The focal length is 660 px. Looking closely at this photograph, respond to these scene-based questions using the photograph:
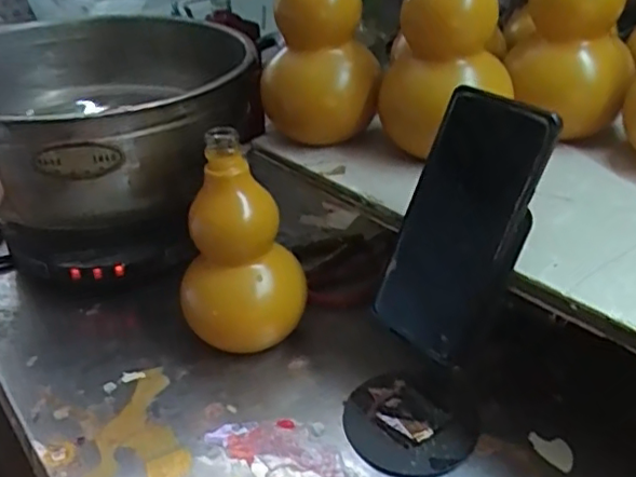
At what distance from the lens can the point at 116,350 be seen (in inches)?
21.49

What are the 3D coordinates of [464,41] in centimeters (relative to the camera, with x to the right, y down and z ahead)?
(10.9, -14.7, 49.4)

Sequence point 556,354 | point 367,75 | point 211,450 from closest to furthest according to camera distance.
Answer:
point 211,450, point 556,354, point 367,75

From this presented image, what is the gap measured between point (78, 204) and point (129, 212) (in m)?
0.044

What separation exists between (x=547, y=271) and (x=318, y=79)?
0.254 metres

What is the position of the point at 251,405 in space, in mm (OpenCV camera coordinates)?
(-49, 123, 483)

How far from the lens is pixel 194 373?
0.525 metres

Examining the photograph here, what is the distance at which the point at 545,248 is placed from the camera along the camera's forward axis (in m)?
0.414

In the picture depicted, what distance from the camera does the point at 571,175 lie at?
50.2 cm

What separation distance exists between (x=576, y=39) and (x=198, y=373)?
0.396m

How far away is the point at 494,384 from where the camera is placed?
48.3cm

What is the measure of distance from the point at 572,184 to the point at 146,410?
35.6 cm

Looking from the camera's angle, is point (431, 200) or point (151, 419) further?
point (151, 419)

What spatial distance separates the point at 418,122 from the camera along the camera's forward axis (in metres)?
0.538

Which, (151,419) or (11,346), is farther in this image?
(11,346)

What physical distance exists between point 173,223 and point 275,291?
0.151 m

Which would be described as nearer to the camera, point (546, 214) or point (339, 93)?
point (546, 214)

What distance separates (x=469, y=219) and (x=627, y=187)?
153 millimetres

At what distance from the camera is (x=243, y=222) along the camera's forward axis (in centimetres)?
50.4

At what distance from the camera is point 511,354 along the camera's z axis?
50.3 centimetres

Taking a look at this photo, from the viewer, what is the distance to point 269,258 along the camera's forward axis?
0.515 meters

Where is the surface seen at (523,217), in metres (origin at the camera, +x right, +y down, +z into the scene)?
(0.120, -0.012, 0.386)

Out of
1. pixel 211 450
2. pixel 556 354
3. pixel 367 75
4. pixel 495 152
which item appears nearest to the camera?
pixel 495 152
